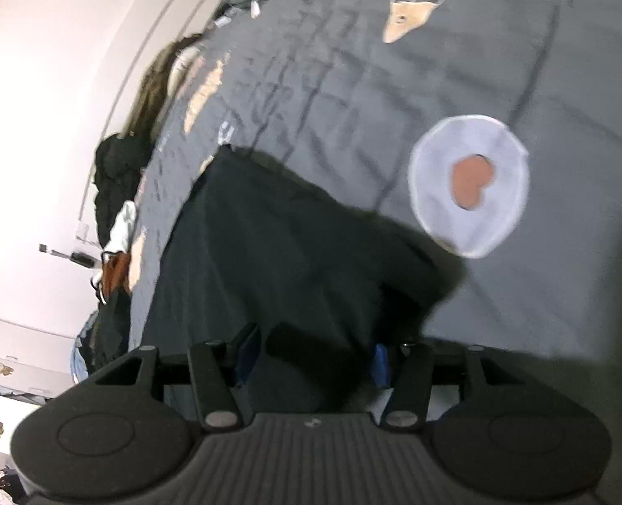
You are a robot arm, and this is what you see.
The heart at 470,185 appears at a camera distance of 12.2 centimetres.
Comparing the surface at 337,345 and the quilt at 542,309, the more distant object is the surface at 337,345.
Measured from the camera, the surface at 501,338 is 9.8 centimetres away.
Of the surface at 57,362 and the surface at 143,302, the one farther from the camera is the surface at 57,362.
Straight-line distance, the surface at 110,91 to the heart at 470,185: 179.8 centimetres.
Looking through the camera, the surface at 104,64 is about 112.4 centimetres away.
The estimated depth of the surface at 110,91 from the camera is 121.9 centimetres.
